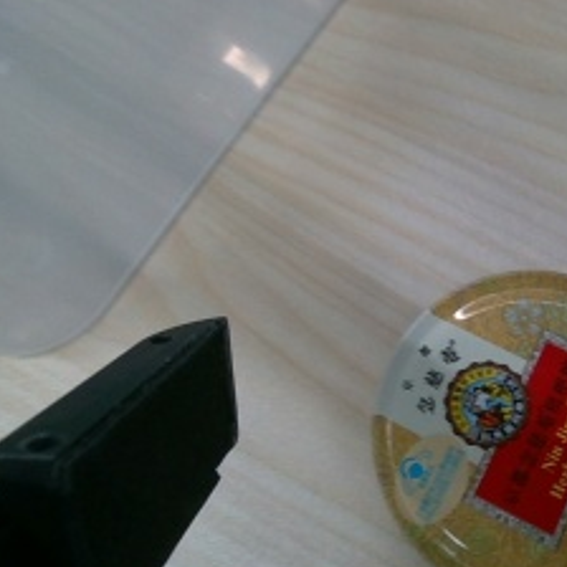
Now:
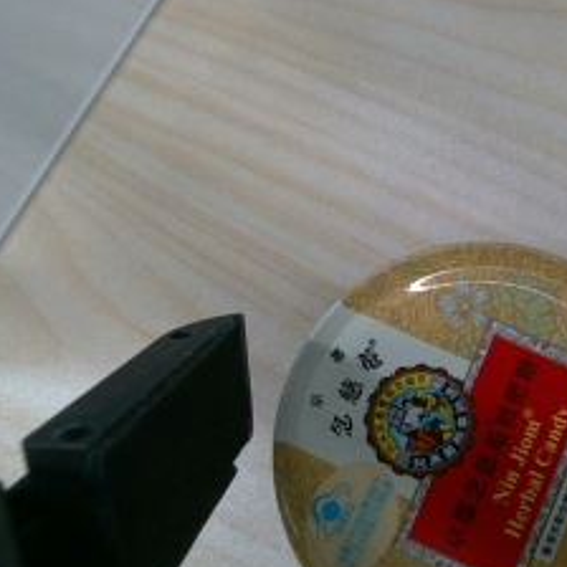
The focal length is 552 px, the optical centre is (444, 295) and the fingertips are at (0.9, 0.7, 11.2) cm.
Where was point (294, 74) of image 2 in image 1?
[385, 136]
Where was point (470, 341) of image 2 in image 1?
[527, 345]
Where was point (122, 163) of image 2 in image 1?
[245, 198]
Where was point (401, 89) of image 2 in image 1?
[469, 151]
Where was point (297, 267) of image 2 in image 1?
[381, 286]
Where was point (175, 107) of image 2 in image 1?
[289, 157]
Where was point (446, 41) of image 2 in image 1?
[506, 115]
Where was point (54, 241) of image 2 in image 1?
[187, 257]
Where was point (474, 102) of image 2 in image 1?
[527, 163]
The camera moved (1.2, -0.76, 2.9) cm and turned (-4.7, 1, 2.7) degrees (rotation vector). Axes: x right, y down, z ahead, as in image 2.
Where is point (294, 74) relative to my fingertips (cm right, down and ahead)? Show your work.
Match in image 1: (385, 136)
Lens distortion: small
Without the rotation = (385, 136) rotated by (4.7, -1, -2.7) degrees = (365, 89)
Disparity in x = 365 - 294 = 71 px
Pixels from centre = 365 - 444 = -79 px
Depth = (focal length * move right - pixels from centre * move ahead) / disparity = (552 * 1.2 - (-79) * 2.9) / 71 = (662.4 - (-229.1)) / 71 = 891.5 / 71 = 12.6 cm
Right of the camera = (x - centre x) * depth / focal length = (294 - 444) * 12.6 / 552 = -3.4 cm
Down from the camera = (y - centre y) * depth / focal length = (74 - 295) * 12.6 / 552 = -5.0 cm
Offset = (right, down, depth) - fingertips = (-3.4, -5.0, 12.6) - (0.9, 0.7, 11.2) = (-4.3, -5.7, 1.4) cm
Between the fingers? no
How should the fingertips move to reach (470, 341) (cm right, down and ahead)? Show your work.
Match in image 1: (527, 345)
Lens distortion: small
Without the rotation = (527, 345) rotated by (4.7, -1, -2.7) degrees = (518, 296)
Disparity in x = 518 - 470 = 48 px
Pixels from centre = 518 - 444 = 74 px
Depth = (focal length * move right - pixels from centre * move ahead) / disparity = (552 * 1.2 - 74 * 2.9) / 48 = (662.4 - 214.6) / 48 = 447.8 / 48 = 9.3 cm
Right of the camera = (x - centre x) * depth / focal length = (470 - 444) * 9.3 / 552 = 0.4 cm
Down from the camera = (y - centre y) * depth / focal length = (341 - 295) * 9.3 / 552 = 0.8 cm
Offset = (right, down, depth) - fingertips = (0.4, 0.8, 9.3) - (0.9, 0.7, 11.2) = (-0.5, 0.1, -1.9) cm
Between the fingers? yes
